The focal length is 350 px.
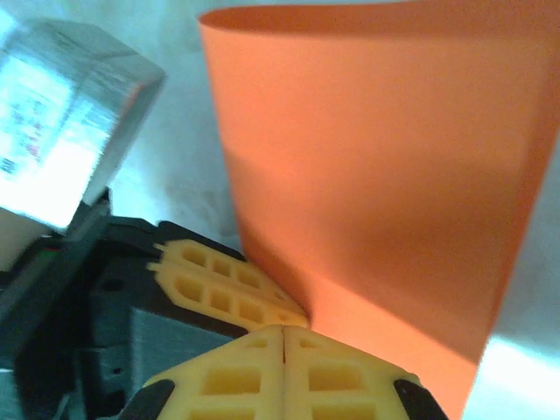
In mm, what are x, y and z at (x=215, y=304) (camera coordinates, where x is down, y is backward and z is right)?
(31, -120, -22)

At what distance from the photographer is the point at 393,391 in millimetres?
60

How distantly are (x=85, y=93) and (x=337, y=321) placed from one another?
0.11m

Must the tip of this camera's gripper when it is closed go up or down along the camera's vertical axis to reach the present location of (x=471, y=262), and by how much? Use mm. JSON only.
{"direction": "up", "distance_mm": 22}

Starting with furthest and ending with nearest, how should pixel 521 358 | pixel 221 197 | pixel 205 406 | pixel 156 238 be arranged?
pixel 221 197 → pixel 156 238 → pixel 521 358 → pixel 205 406

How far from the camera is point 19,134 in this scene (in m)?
0.07

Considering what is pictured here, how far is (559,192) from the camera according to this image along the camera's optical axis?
0.08 metres

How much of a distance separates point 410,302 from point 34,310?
104 millimetres

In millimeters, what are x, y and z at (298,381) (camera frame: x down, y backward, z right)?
(31, -64, 3)

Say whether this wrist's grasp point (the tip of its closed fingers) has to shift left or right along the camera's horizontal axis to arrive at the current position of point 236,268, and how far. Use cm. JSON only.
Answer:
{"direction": "left", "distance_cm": 1.8}

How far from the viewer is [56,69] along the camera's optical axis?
0.231 feet

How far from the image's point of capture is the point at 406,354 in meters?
0.11

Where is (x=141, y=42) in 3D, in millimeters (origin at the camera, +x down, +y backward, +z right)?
(-93, -186, -76)

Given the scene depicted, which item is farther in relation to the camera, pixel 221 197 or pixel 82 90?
pixel 221 197

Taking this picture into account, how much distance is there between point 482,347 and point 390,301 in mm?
28

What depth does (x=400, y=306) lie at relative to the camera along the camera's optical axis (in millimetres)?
110

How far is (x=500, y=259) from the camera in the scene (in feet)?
0.29

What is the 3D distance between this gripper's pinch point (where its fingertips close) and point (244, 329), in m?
0.02

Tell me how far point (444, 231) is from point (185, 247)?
0.09 metres

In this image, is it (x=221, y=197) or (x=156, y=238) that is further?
(x=221, y=197)

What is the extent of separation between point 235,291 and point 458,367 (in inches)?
2.97

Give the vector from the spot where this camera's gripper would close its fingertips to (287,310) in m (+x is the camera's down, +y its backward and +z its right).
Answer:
(0.002, -0.039, 0.002)

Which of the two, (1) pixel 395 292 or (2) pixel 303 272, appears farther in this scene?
(2) pixel 303 272

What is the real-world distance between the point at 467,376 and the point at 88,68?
0.13 meters

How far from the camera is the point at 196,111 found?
0.17 meters

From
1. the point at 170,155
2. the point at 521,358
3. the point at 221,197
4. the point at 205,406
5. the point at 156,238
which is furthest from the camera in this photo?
the point at 170,155

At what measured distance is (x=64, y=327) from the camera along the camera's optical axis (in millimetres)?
94
